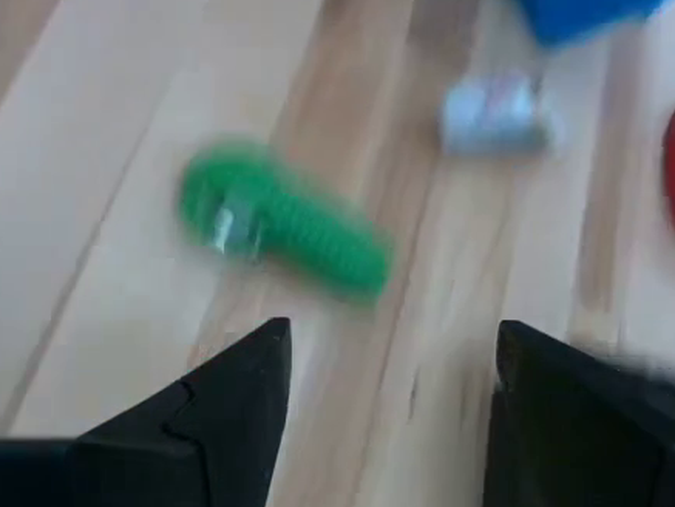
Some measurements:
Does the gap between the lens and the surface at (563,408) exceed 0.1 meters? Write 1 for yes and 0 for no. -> 0
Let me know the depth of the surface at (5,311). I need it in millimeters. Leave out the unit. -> 161
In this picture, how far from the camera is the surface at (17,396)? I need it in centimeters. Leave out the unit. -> 15.8
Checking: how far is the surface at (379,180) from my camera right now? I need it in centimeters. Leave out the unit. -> 22.6
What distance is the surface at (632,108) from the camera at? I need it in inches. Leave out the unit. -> 12.3
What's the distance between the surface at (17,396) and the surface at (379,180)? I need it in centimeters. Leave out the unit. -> 15.7
